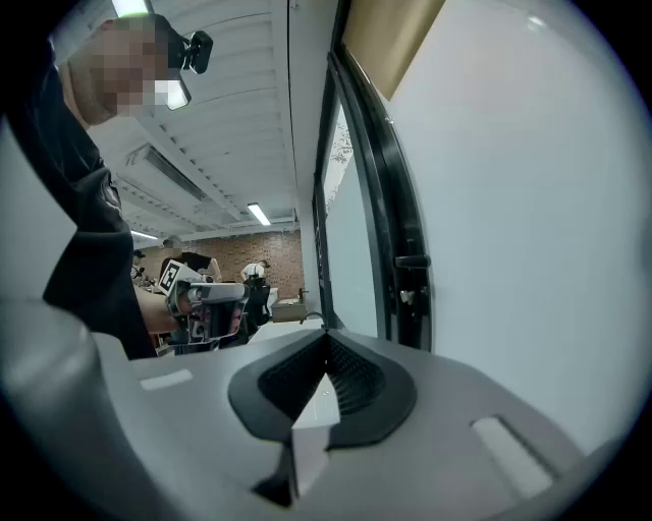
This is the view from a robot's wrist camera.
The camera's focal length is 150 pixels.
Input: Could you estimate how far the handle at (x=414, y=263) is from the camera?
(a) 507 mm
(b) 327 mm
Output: (b) 327 mm
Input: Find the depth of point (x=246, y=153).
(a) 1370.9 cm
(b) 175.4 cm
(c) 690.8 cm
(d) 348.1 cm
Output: (b) 175.4 cm
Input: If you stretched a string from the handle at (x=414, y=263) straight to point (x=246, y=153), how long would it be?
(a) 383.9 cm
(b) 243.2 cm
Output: (b) 243.2 cm
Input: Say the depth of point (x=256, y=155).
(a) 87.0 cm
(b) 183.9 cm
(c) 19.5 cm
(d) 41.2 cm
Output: (b) 183.9 cm
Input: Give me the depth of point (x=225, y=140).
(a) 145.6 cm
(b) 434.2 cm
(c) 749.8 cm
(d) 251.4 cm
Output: (a) 145.6 cm
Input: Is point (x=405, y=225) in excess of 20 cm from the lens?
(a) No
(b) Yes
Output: (b) Yes
